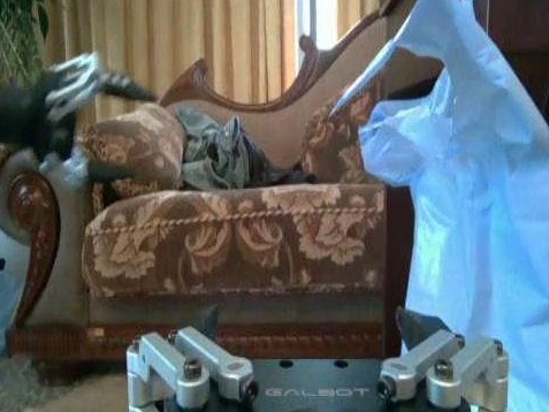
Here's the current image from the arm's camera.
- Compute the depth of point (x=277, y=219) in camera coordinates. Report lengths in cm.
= 106.8
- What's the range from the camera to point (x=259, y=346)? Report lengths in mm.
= 1154
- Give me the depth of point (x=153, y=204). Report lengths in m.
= 1.139
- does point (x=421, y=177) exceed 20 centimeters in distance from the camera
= yes
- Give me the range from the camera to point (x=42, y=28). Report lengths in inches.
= 80.8
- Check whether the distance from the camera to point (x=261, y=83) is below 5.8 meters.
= yes
